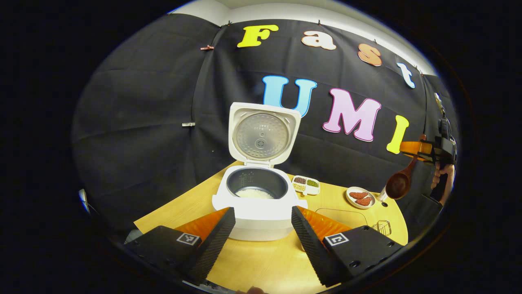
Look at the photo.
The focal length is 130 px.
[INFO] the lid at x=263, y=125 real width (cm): 24
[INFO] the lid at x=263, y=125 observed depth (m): 0.44
